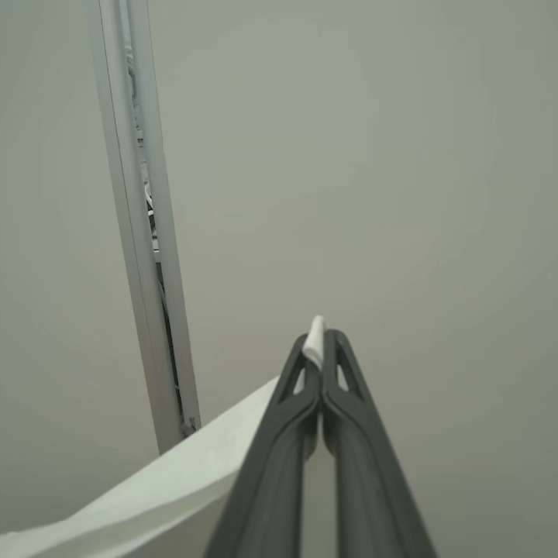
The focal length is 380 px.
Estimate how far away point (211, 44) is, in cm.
43.9
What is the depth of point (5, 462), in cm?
62.1
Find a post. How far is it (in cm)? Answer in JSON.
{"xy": [146, 232], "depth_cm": 49.2}
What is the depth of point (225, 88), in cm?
46.0
